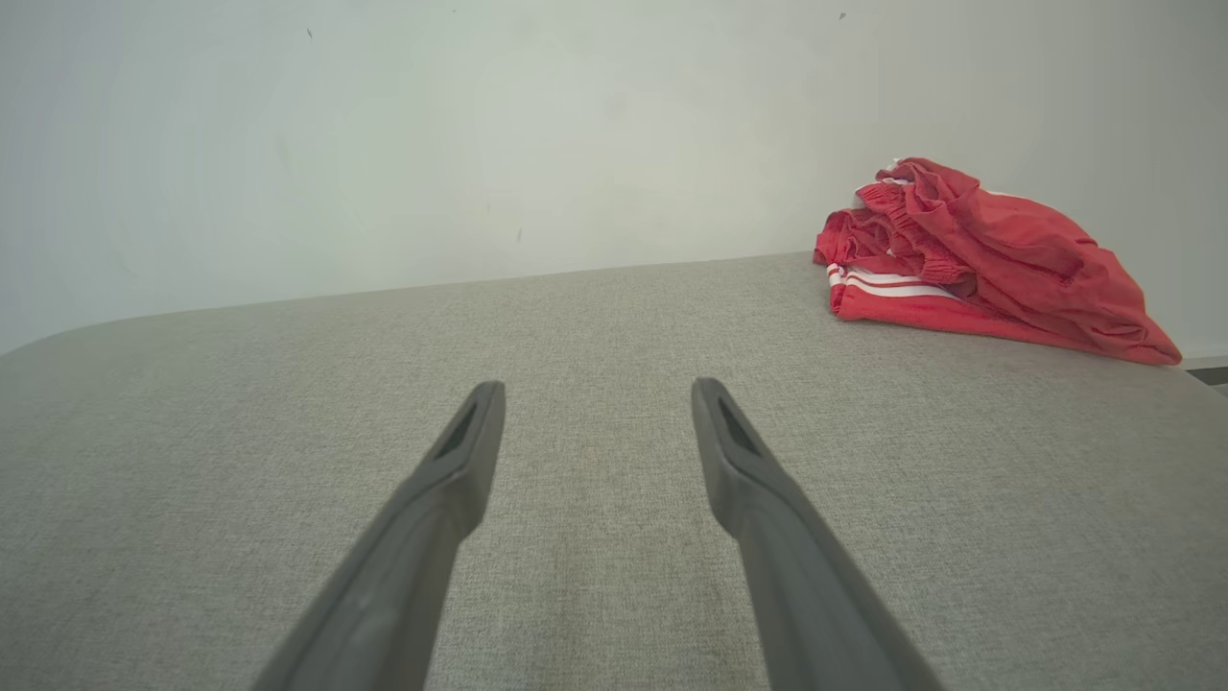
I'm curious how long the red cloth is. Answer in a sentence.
The span of the red cloth along its longest direction is 0.223 metres.

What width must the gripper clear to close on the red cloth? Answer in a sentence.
To fit around the red cloth, the fingers should spread 0.085 metres.

